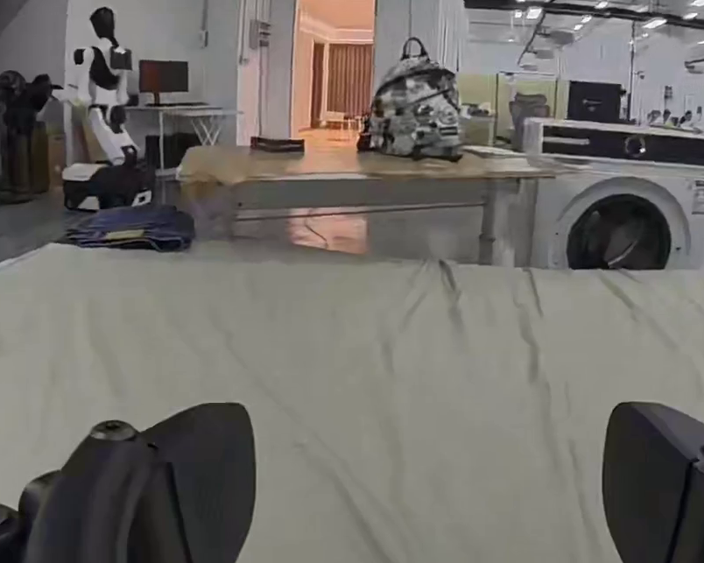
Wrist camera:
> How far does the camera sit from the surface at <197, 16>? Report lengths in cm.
556.6 centimetres
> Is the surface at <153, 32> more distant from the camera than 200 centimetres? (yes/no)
yes
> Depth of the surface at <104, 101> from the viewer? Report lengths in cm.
335.4 centimetres
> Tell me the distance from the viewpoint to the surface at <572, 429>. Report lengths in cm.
47.0 centimetres
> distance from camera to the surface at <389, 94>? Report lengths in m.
1.277 metres
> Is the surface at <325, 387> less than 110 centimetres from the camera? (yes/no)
yes
